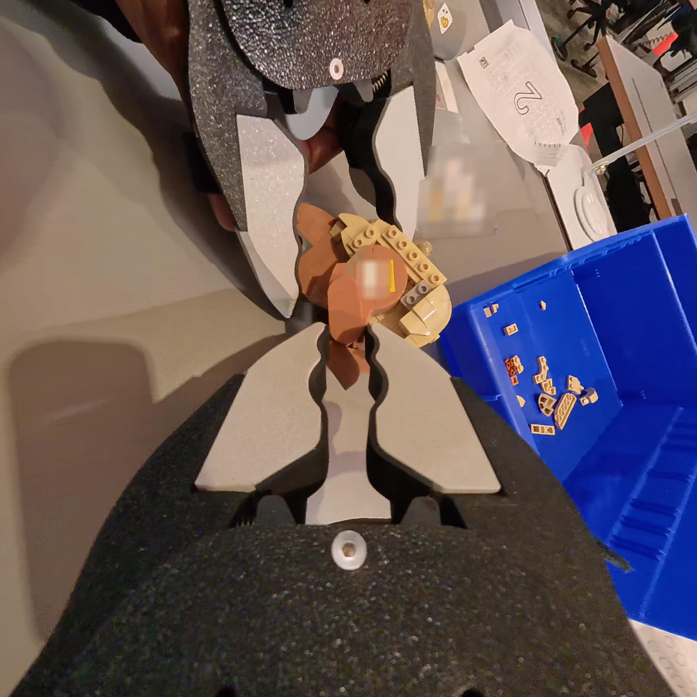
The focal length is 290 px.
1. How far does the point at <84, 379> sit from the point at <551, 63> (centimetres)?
About 58.5 cm, straight-line.
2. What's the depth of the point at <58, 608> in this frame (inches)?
Close to 4.5 in.
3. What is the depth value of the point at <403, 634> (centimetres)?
4.1 cm from the camera.
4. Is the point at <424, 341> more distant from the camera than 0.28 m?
Nope
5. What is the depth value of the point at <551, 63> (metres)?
Somewhere near 0.373 m.
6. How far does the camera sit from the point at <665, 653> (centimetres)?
19.5 cm from the camera.
